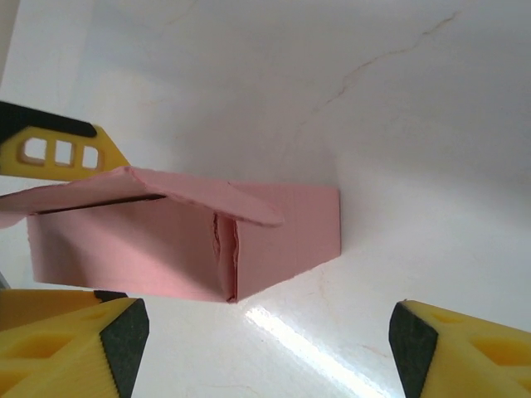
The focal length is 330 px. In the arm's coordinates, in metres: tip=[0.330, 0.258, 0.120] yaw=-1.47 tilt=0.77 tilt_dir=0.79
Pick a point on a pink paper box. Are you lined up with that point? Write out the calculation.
Pink paper box: at (167, 249)
Spot straight below the gripper: (366, 275)
Gap right in the image ≈ -0.050 m
Gap up in the image ≈ 0.017 m
Image right, in the arm's axes = (cos(yaw), sin(yaw)) = (cos(-1.47), sin(-1.47)) = (0.101, -0.995)
Image up, in the arm's axes = (-sin(yaw), cos(yaw)) = (0.995, 0.101)
Move = gap right * image right + gap up * image up = -0.050 * (0.101, -0.995) + 0.017 * (0.995, 0.101) = (0.012, 0.051) m
New position = tip + move = (0.330, 0.258) + (0.012, 0.051) = (0.342, 0.309) m
Distance to move = sqrt(0.012^2 + 0.051^2) = 0.052 m
Lined up (within 0.02 m)? 0.052 >= 0.02, so no
